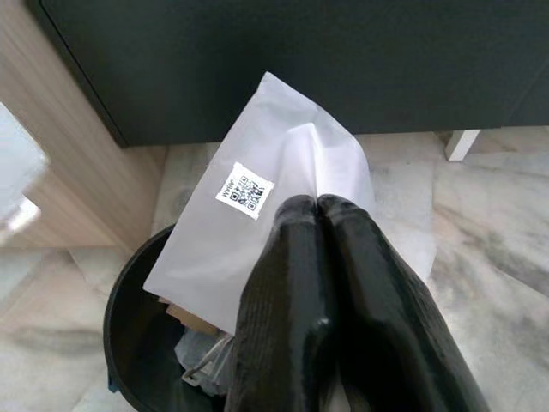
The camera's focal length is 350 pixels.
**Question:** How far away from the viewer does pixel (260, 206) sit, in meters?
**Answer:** 0.116 m.

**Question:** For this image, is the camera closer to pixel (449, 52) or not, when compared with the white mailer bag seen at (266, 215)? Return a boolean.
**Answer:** False

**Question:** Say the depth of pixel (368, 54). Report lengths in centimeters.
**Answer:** 53.6 cm.

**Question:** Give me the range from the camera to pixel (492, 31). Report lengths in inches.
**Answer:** 19.9 in.

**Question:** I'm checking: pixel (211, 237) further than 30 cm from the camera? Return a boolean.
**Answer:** False

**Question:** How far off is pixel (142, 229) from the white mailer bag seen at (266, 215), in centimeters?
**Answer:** 77.7 cm.

